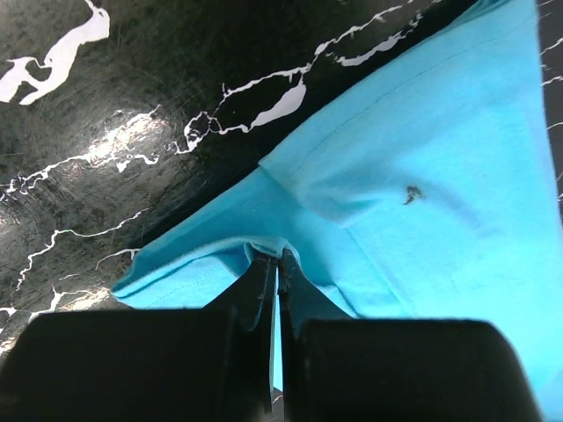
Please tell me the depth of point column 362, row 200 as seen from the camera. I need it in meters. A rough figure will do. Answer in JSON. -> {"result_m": 0.17}
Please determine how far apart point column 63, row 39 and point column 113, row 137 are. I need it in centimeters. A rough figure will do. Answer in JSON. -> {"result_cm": 4}
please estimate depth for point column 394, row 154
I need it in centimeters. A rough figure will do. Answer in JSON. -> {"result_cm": 16}
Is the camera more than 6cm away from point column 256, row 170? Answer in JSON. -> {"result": true}
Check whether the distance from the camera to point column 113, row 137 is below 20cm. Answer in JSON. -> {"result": true}
